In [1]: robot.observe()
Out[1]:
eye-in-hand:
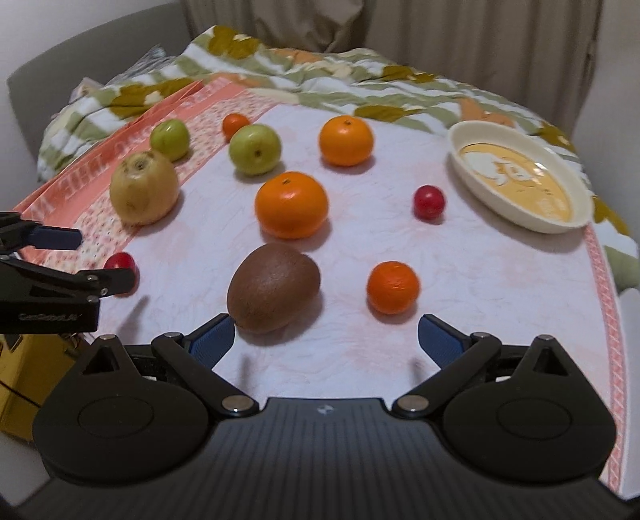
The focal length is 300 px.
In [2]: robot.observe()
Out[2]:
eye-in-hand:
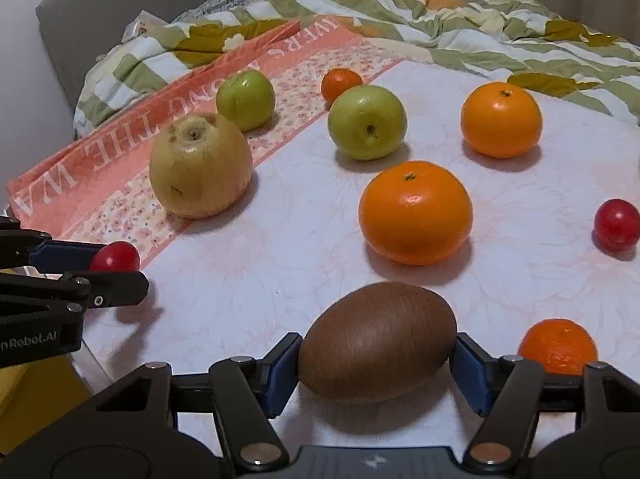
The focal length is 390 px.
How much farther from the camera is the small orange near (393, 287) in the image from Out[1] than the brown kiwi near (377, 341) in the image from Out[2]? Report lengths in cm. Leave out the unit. 6.3
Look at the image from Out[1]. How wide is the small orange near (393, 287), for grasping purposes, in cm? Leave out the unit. 3.6
